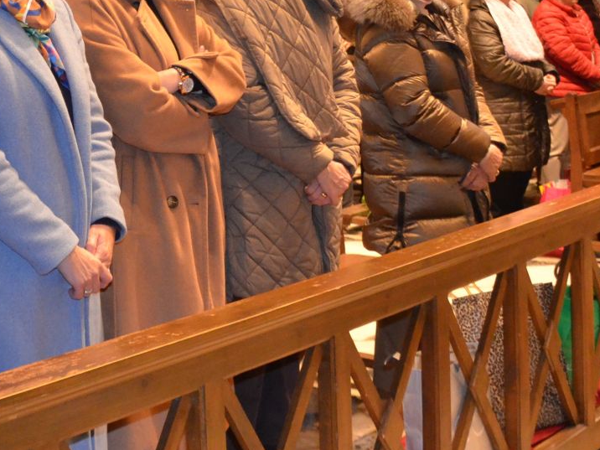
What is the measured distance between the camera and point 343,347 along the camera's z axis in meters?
2.66

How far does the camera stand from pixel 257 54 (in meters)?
3.34

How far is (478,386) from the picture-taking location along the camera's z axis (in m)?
3.15

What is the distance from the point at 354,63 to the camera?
4.68 metres

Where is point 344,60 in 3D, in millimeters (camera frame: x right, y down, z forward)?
(129, -480, 3737)

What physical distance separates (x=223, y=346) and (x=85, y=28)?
3.41 ft

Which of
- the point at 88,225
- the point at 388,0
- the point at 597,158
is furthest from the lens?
the point at 597,158

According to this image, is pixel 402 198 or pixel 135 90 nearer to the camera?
pixel 135 90

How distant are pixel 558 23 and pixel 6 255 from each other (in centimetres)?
464

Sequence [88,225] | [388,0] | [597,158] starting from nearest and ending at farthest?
[88,225] < [388,0] < [597,158]

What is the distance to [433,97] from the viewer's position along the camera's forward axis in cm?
414

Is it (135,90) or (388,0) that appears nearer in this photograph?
(135,90)

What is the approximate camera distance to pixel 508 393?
11.0 feet

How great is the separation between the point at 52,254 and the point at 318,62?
122 centimetres

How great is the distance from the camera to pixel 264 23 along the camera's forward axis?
11.2 ft

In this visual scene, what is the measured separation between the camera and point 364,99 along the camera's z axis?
13.8 feet

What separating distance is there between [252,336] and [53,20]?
0.86 m

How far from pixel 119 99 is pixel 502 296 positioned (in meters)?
1.09

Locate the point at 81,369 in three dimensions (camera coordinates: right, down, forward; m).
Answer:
(-0.35, 0.23, 2.02)

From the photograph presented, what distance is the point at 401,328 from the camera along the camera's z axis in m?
4.11

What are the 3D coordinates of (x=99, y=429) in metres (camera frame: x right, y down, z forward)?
(-0.43, 0.44, 2.72)

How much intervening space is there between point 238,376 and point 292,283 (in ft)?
1.16

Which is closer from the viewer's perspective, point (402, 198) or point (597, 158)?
point (402, 198)
